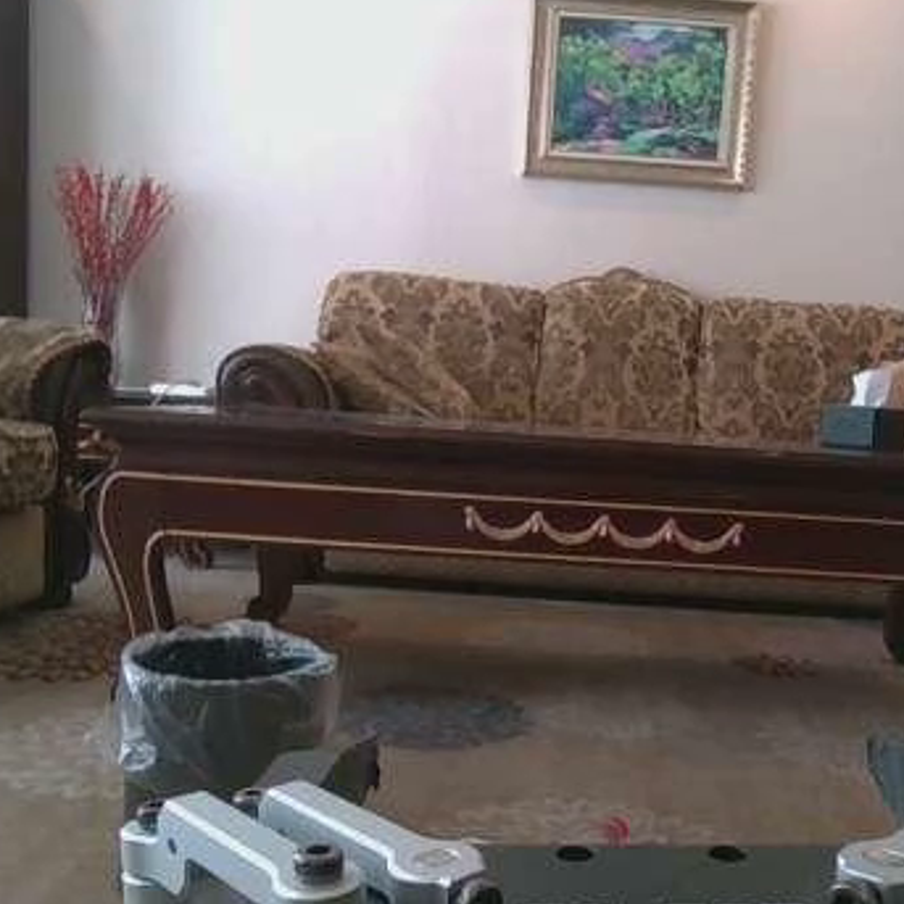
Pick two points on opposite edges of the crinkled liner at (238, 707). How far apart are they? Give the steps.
Actual size ≈ 22.9 cm
Edge pixels: (117, 707), (338, 707)
Size in the image = 338 − 117 = 221 px
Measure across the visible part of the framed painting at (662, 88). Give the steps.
Actual size ≈ 76.8 cm
Edge pixels: (533, 80), (751, 95)
Size in the image = √((751 − 533)² + (95 − 80)²) = 219 px
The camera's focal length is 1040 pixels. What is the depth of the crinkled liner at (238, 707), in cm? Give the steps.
Distance from the camera = focal length × actual size ÷ size in the image = 1040 × 22.9 ÷ 221 = 107.8 cm
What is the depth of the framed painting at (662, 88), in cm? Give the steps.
Distance from the camera = focal length × actual size ÷ size in the image = 1040 × 76.8 ÷ 219 = 364.7 cm
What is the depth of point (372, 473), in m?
1.667
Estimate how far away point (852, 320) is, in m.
3.420
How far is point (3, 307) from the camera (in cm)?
347.6
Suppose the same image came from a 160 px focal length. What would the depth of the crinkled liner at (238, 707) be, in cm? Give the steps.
Distance from the camera = focal length × actual size ÷ size in the image = 160 × 22.9 ÷ 221 = 16.6 cm
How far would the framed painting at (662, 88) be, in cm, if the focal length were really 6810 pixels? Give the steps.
Distance from the camera = focal length × actual size ÷ size in the image = 6810 × 76.8 ÷ 219 = 2388.2 cm
